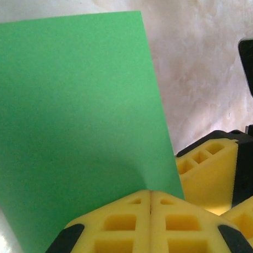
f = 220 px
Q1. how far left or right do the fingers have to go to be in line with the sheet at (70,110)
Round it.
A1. Around 0.03 meters left.

